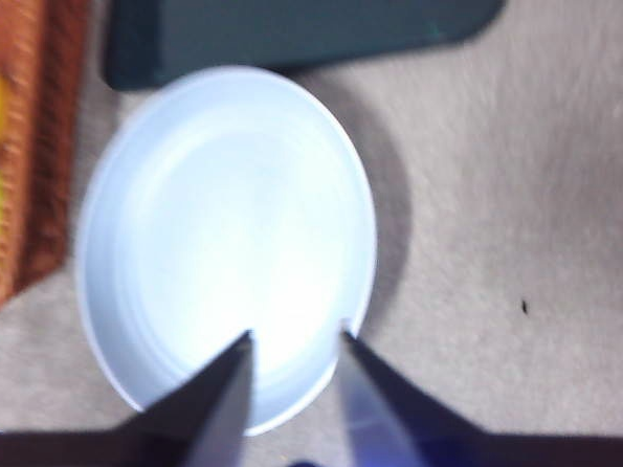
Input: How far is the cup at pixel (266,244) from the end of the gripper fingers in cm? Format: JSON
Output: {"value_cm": null}
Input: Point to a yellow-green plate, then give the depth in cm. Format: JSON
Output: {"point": null, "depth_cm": null}
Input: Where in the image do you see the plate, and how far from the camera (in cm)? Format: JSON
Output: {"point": [226, 241], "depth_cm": 28.0}
